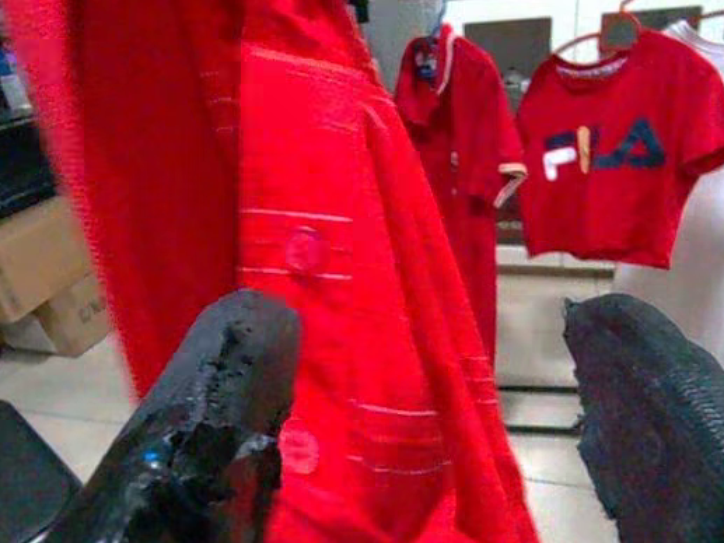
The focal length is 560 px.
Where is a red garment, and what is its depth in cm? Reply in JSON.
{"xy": [623, 132], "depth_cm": 88.3}
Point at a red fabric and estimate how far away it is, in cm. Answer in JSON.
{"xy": [458, 116], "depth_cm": 90.7}
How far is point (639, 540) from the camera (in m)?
0.075
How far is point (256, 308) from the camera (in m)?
0.084
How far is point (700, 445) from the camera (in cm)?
6.3
